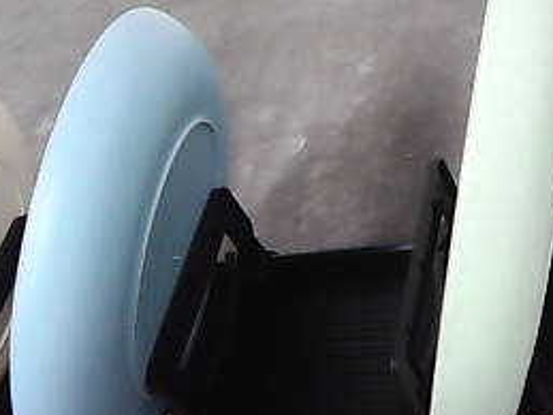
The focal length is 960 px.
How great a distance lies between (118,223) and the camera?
13.37 inches

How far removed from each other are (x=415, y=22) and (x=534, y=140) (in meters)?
0.365

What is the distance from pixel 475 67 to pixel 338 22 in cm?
12.4

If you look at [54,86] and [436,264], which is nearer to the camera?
[436,264]

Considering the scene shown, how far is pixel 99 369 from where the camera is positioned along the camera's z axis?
1.155ft

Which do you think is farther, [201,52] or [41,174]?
[201,52]

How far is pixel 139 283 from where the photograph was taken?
0.364m

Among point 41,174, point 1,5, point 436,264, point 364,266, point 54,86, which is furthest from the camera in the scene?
point 1,5

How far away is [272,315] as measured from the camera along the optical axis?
48.7 cm

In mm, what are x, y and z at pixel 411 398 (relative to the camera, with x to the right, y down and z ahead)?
(52, 74, 364)

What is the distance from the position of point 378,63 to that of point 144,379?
28.1cm

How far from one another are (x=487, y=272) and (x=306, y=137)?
337 mm

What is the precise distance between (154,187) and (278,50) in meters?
0.309

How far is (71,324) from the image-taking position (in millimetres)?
331

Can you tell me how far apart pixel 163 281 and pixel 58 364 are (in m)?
0.076

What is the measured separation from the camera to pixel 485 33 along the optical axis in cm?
25.5

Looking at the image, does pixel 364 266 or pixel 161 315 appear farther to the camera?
pixel 364 266

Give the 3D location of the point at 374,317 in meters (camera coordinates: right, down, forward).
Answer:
(0.047, 0.053, 0.460)

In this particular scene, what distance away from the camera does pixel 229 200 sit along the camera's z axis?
466mm

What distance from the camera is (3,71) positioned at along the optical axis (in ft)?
2.676

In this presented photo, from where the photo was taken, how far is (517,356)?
0.269m

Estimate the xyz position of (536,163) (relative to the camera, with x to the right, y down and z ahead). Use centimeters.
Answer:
(6.9, -1.2, 25.3)

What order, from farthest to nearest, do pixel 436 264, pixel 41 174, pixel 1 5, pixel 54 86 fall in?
pixel 1 5 > pixel 54 86 > pixel 436 264 > pixel 41 174
